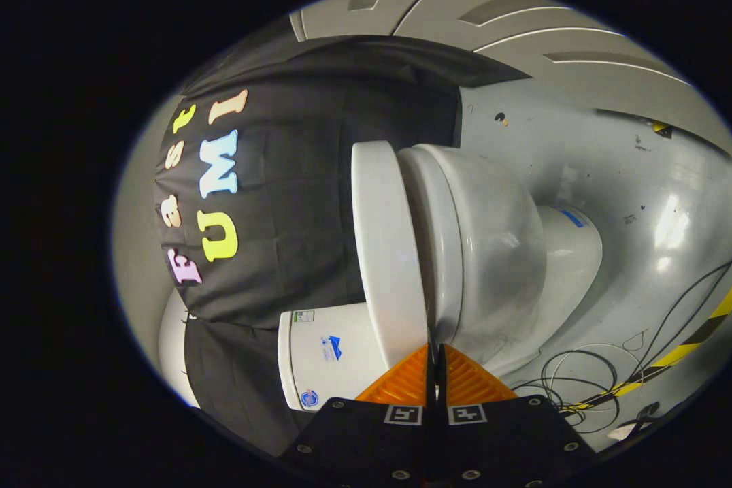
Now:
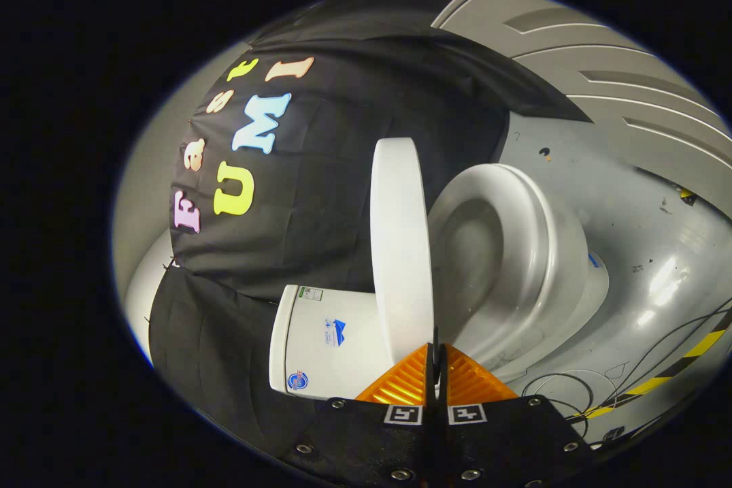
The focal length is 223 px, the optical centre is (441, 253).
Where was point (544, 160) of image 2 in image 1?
[502, 126]
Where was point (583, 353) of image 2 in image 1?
[594, 325]
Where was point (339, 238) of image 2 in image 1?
[328, 253]
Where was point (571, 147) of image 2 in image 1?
[524, 106]
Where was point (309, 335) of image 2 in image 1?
[309, 355]
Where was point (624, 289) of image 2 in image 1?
[621, 245]
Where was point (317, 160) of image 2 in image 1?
[283, 186]
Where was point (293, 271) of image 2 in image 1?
[296, 296]
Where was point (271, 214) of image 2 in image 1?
[259, 248]
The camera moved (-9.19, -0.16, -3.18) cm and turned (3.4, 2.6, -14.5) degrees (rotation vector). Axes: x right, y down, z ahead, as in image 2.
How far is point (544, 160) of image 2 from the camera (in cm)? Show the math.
In image 1: (502, 126)
Lens distortion: too large to triangulate
Estimated depth ≈ 67.1 cm
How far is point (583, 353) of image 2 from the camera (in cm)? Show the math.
In image 1: (594, 325)
Lens distortion: too large to triangulate
Estimated depth ≈ 42.2 cm
